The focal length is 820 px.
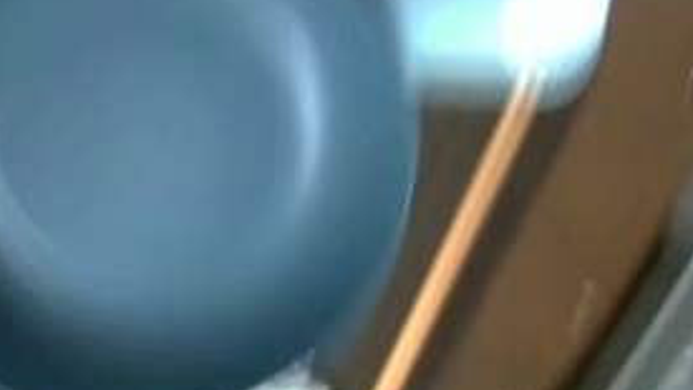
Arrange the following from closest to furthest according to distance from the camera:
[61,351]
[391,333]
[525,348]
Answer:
[61,351] → [391,333] → [525,348]

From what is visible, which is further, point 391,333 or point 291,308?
point 391,333

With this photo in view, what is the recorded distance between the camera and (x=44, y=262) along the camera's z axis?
0.312 m

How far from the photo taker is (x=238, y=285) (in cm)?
35.2

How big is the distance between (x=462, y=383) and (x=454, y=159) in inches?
5.18

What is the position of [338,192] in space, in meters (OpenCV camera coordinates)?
(-0.004, -0.001, 0.354)

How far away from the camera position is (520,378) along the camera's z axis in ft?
1.601

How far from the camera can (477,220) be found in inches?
16.93

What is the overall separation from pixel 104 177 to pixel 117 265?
0.037 meters

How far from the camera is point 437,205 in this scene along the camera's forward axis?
1.370ft

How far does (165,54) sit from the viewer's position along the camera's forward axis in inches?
12.58

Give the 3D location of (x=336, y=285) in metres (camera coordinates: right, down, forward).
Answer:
(-0.005, 0.037, 0.344)

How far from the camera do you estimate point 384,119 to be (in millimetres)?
340

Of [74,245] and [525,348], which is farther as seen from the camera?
[525,348]

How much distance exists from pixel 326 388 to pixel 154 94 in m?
0.174

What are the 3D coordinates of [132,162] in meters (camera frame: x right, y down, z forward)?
(-0.086, -0.013, 0.324)

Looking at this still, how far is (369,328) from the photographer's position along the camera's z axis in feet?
1.356

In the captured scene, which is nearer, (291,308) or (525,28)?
(525,28)

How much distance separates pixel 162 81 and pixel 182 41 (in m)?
0.018

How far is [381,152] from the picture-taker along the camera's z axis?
0.344 meters

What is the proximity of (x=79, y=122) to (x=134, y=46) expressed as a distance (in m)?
0.036

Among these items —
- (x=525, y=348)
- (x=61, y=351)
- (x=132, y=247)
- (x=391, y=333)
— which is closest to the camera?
(x=61, y=351)

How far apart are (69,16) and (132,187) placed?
0.236ft
